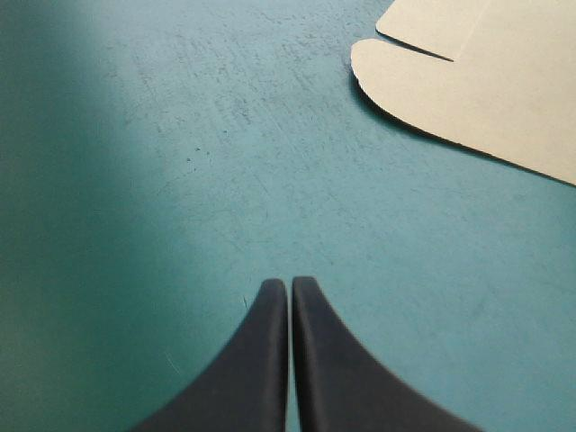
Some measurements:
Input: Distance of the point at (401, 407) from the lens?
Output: about 6 centimeters
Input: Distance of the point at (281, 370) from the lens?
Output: about 8 centimeters
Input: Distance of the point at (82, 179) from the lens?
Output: about 36 centimeters
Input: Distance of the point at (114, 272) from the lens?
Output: about 30 centimeters
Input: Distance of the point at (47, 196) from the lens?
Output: about 35 centimeters
